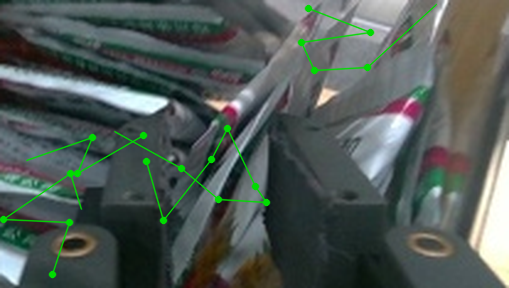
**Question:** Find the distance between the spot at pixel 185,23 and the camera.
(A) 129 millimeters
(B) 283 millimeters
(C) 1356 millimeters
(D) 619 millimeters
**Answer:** A

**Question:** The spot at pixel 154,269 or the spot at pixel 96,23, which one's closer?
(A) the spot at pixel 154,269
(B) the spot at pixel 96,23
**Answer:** A

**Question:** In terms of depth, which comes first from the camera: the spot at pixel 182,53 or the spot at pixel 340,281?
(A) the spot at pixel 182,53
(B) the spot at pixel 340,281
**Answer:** B

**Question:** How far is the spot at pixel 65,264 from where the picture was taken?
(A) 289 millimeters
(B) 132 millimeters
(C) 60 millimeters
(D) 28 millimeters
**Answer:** C

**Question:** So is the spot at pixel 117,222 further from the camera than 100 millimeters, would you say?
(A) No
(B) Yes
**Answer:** A

